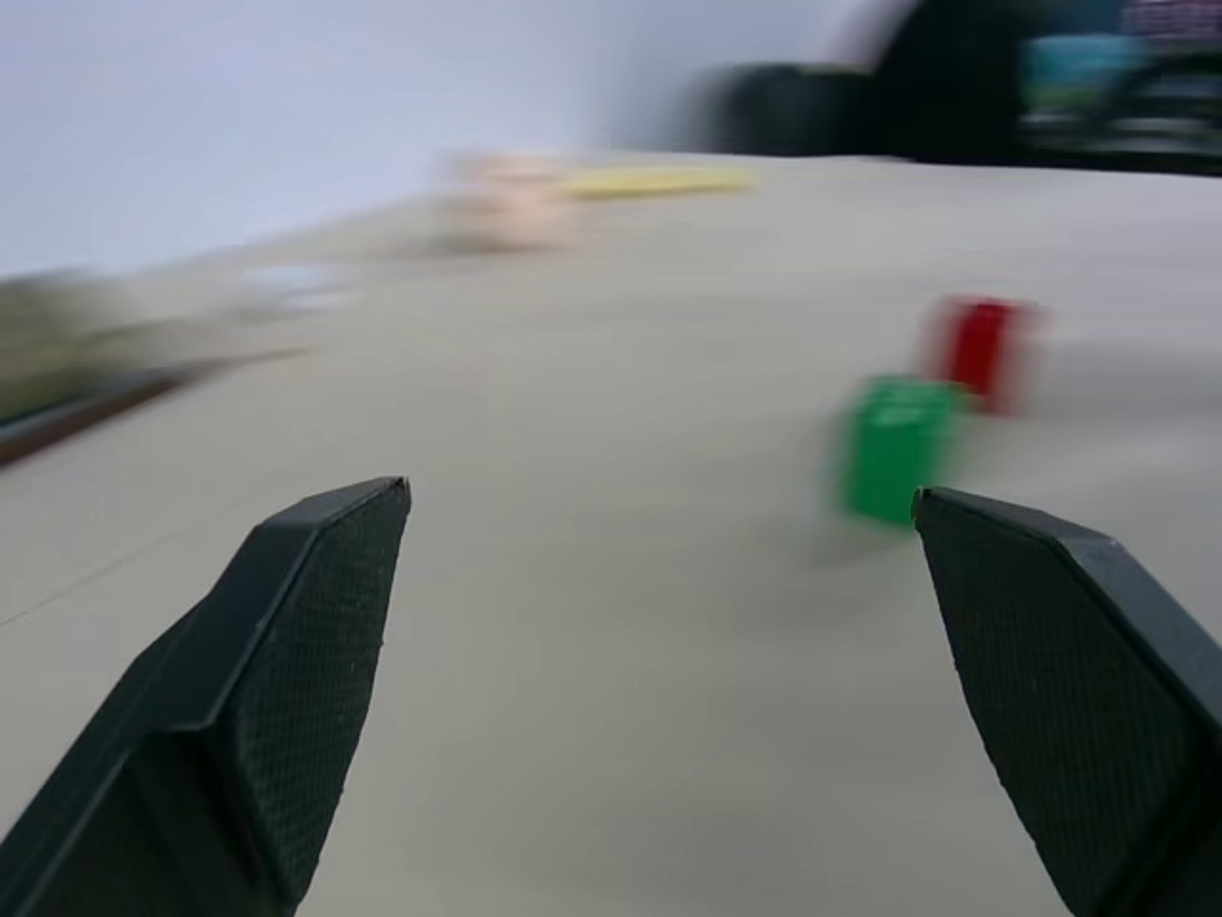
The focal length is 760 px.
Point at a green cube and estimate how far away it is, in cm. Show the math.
Location: (905, 415)
Edges: (873, 516), (919, 378)
Size in the image = sqrt((919 - 873)^2 + (516 - 378)^2) = 145 px
Real size: about 4.9 cm
Distance = focal length * real size / size in the image = 760 * 4.9 / 145 = 25.7 cm
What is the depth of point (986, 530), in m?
0.085
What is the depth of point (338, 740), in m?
0.075
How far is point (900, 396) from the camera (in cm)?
24.9
